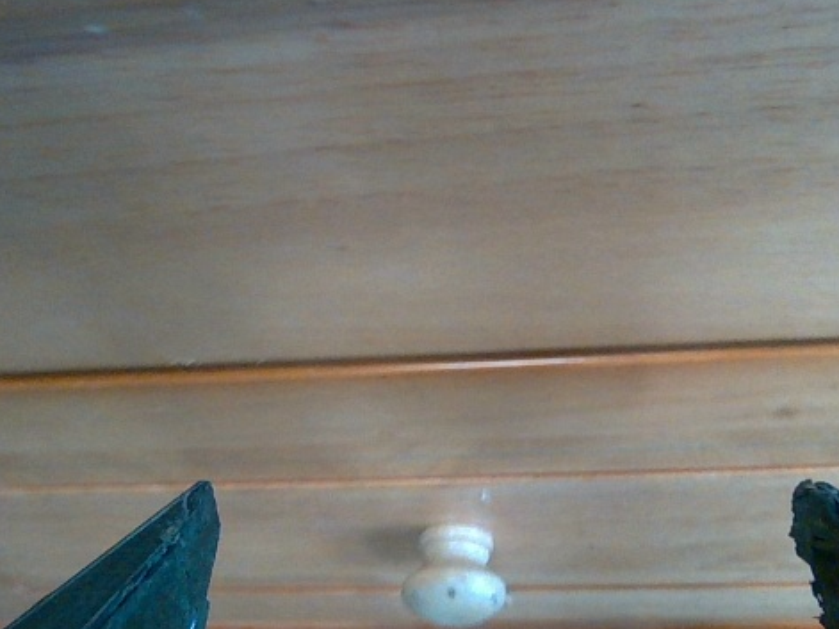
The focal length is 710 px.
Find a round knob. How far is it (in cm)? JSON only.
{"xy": [453, 592], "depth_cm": 16.2}
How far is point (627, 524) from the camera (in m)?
0.163
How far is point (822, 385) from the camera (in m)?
0.117
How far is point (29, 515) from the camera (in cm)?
17.4
